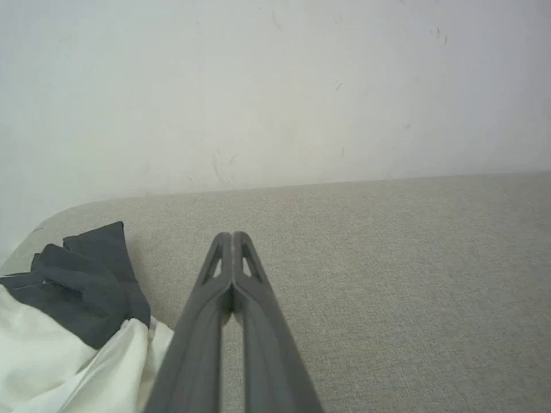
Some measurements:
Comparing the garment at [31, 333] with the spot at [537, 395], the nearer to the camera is the garment at [31, 333].
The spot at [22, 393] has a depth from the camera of 13 cm.
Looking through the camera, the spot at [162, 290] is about 27 cm away.
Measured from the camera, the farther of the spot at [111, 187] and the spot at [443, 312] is the spot at [111, 187].
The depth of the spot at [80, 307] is 17 cm.
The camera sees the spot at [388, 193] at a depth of 44 cm.
